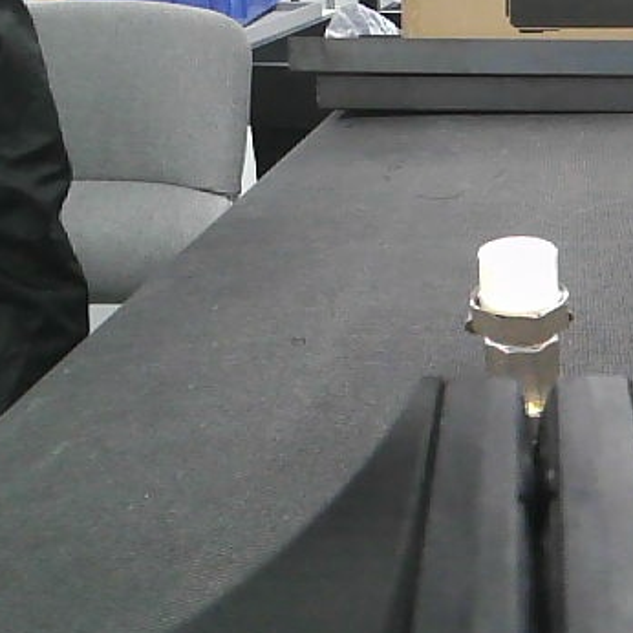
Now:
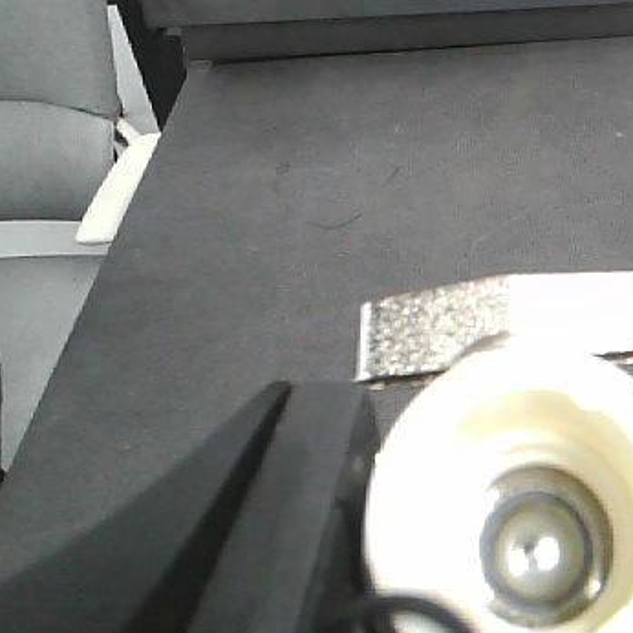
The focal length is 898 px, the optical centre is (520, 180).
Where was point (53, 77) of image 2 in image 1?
[189, 159]
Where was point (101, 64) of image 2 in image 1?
[234, 147]
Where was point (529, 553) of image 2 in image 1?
out of view
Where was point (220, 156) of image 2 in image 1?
[337, 160]
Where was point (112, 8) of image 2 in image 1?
[247, 140]
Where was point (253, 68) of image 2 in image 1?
[375, 118]
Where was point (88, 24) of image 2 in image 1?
[230, 108]
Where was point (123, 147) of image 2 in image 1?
hidden
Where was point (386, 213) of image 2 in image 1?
[491, 193]
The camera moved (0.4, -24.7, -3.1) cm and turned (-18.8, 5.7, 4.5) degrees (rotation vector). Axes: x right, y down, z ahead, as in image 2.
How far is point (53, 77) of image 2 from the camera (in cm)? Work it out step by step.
In image 1: (189, 159)
Lens distortion: small
Corrected for the turn = (189, 159) rotated by (18.8, -5.7, -4.5) degrees = (45, -124)
Parallax in y = -124 − 77 = -201 px
Pixels from centre = -124 − 180 = -304 px
Depth = (focal length × move down − pixels from centre × move ahead) ÷ parallax = (898 × (-24.7) − (-304) × (-3.1)) ÷ (-201) = (-22180.6 − 942.4) ÷ (-201) = -23123 ÷ (-201) = 115.0 cm
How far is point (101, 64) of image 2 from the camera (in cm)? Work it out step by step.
In image 1: (234, 147)
Lens distortion: small
Corrected for the turn = (234, 147) rotated by (18.8, -5.7, -4.5) degrees = (94, -141)
Parallax in y = -141 − 64 = -205 px
Pixels from centre = -141 − 180 = -321 px
Depth = (focal length × move down − pixels from centre × move ahead) ÷ parallax = (898 × (-24.7) − (-321) × (-3.1)) ÷ (-205) = (-22180.6 − 995.1) ÷ (-205) = -23175.7 ÷ (-205) = 113.1 cm
